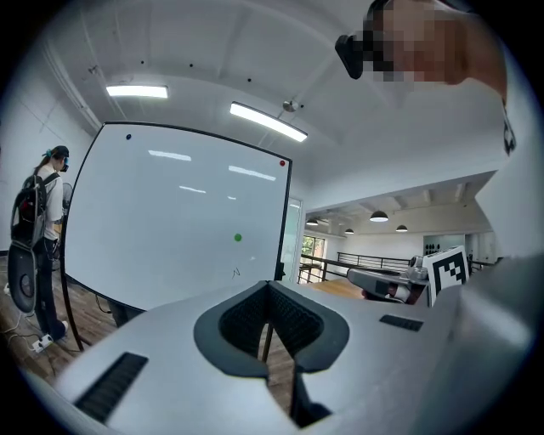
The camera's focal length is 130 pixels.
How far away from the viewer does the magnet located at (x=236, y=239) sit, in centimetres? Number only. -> 54.1
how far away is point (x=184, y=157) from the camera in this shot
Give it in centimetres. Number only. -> 48.5
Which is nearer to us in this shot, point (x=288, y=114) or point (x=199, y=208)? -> point (x=199, y=208)
